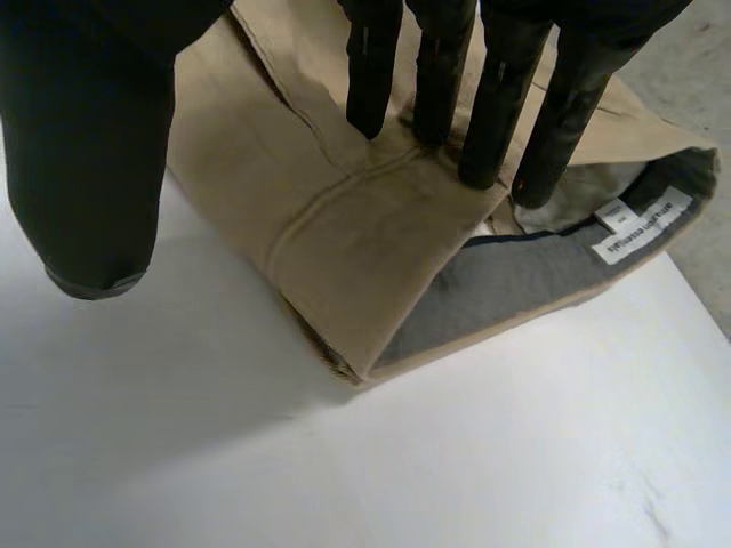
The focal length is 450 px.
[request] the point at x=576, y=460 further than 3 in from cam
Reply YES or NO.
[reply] YES.
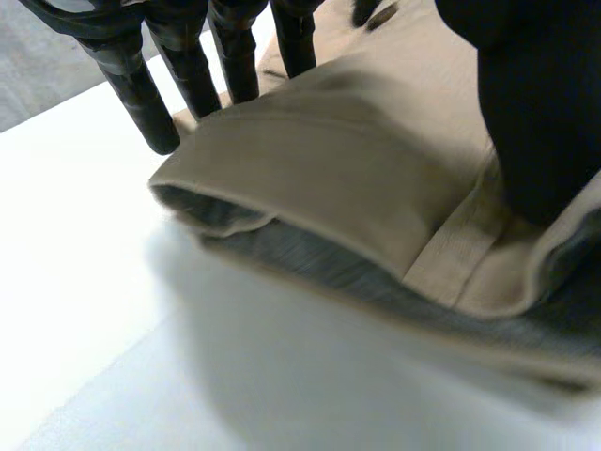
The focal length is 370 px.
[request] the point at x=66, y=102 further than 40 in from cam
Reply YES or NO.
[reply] NO.
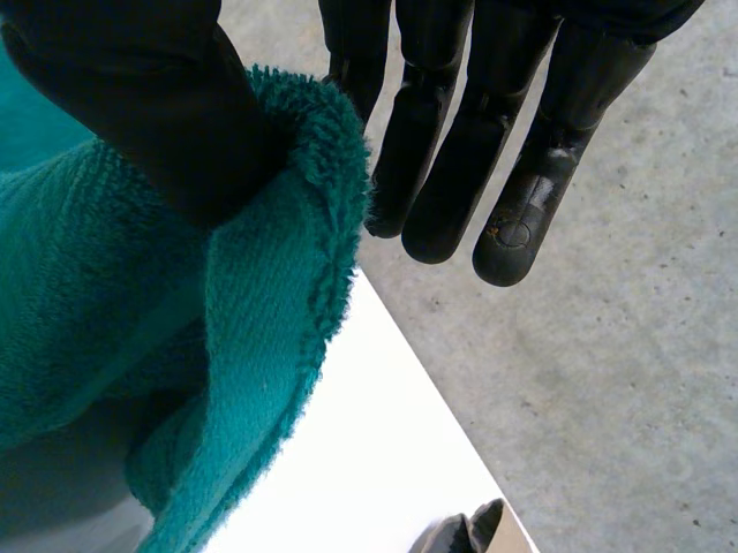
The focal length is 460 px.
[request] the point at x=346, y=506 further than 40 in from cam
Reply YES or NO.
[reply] NO.
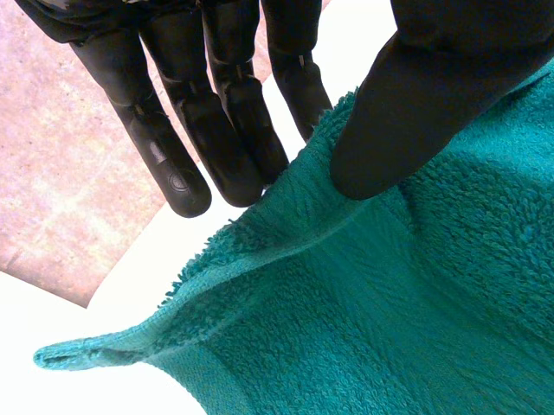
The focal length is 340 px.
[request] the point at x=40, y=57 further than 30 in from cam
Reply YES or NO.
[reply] NO.
